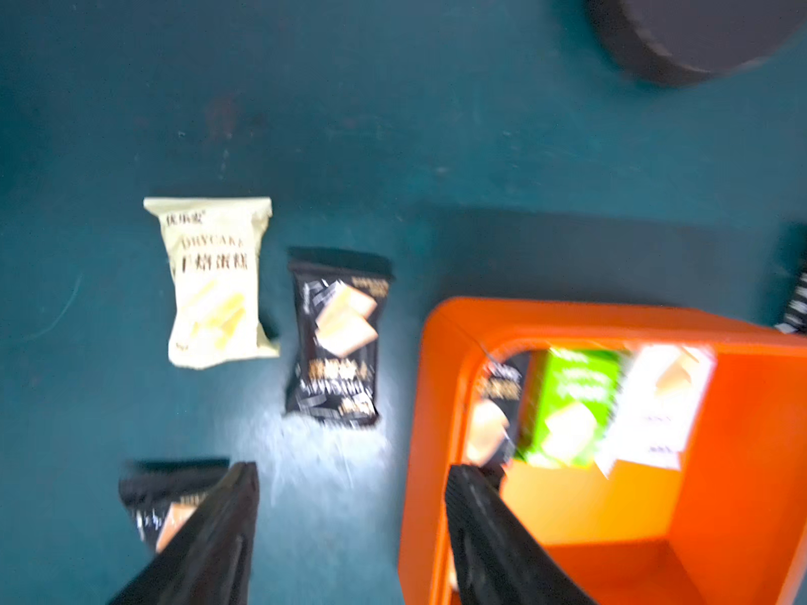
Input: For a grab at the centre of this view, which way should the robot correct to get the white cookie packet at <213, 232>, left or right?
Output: Left
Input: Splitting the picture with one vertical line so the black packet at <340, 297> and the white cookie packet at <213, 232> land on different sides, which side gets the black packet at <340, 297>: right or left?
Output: Right
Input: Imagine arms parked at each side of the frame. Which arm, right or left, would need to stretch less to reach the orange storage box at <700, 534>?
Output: Right
